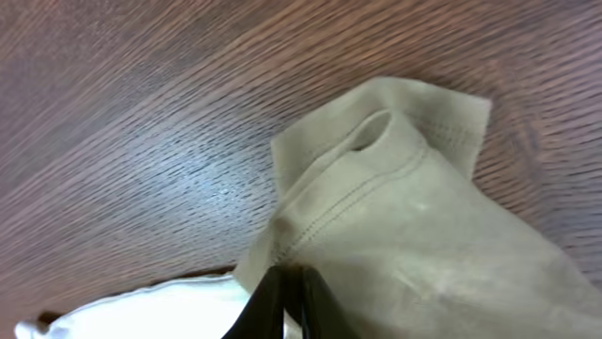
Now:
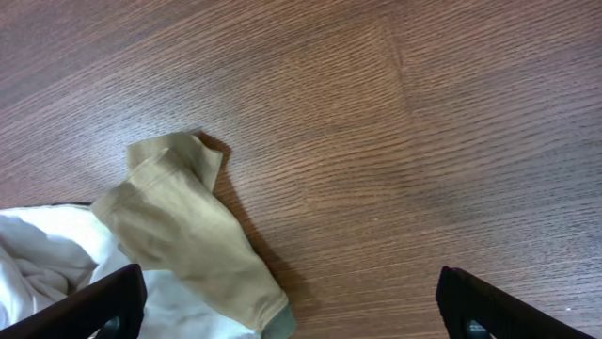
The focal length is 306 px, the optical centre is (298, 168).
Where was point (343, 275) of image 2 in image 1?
out of view
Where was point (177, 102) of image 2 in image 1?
[157, 214]
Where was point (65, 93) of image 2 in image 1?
[27, 201]
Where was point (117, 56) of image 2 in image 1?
[75, 152]
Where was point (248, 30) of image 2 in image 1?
[243, 105]
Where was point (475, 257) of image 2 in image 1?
out of view
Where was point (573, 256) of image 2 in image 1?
out of view
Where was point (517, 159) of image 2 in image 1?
out of view
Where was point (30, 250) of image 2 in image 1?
out of view
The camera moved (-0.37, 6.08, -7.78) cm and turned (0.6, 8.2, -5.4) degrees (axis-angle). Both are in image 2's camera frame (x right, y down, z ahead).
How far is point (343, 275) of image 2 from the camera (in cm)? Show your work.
Same point in image 1: out of view, so can't triangulate
Depth ≈ 20.2 cm
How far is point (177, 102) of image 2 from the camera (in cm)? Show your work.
Same point in image 1: (157, 214)
Lens distortion: small
Without the rotation = (157, 214) rotated by (-0.6, -8.2, 5.4) degrees = (95, 204)
Parallax in y = 204 - 102 = 102 px
Pixels from centre = 204 - 168 = 36 px
Depth = (focal length * move down - pixels from centre * move ahead) / parallax = (306 * 6.08 - 36 * (-7.78)) / 102 = (1860.48 - (-280.08)) / 102 = 2140.56 / 102 = 21.0 cm
